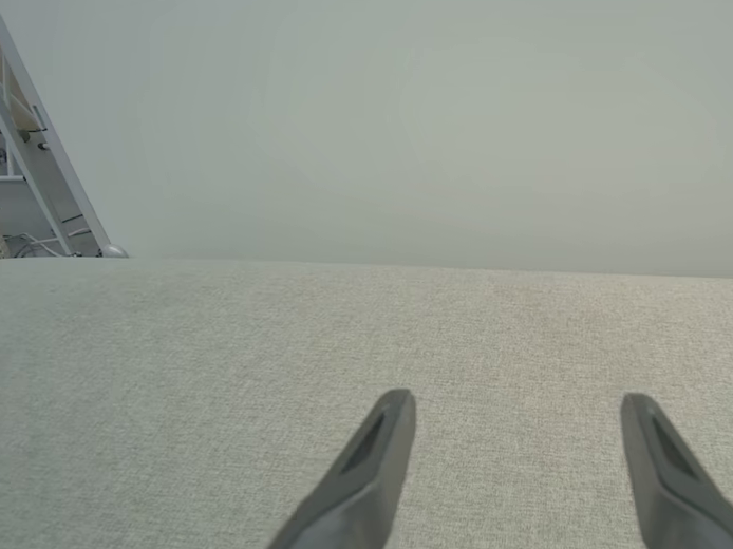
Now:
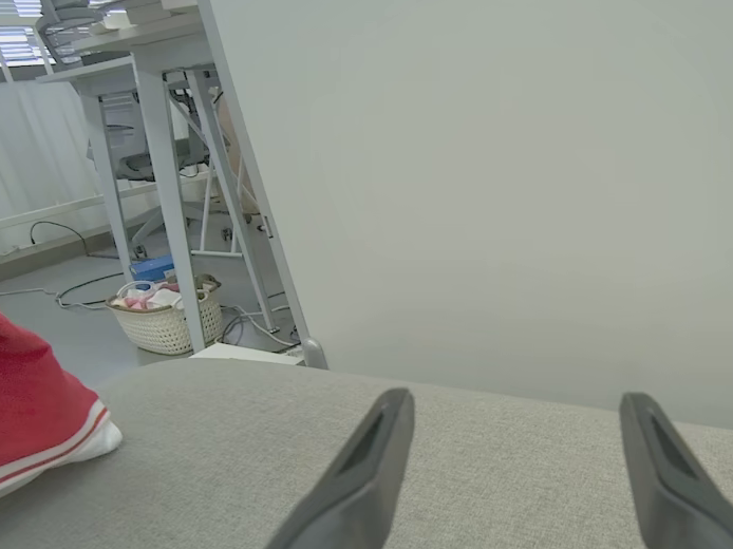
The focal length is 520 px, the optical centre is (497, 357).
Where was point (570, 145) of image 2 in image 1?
[356, 14]
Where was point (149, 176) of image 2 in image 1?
out of view
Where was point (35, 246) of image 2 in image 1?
out of view
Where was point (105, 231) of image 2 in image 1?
out of view
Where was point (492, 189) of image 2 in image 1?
[286, 63]
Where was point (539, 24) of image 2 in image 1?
out of view
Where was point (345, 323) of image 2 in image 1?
[151, 224]
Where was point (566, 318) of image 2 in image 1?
[377, 196]
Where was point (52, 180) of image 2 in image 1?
out of view
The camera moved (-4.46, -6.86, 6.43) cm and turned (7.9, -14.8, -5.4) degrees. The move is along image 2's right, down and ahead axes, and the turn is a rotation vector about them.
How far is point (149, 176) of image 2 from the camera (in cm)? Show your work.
In image 1: out of view, so can't triangulate
Depth by eye ≈ 233.0 cm
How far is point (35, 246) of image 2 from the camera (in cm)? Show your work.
In image 1: out of view, so can't triangulate
Depth by eye ≈ 251.1 cm
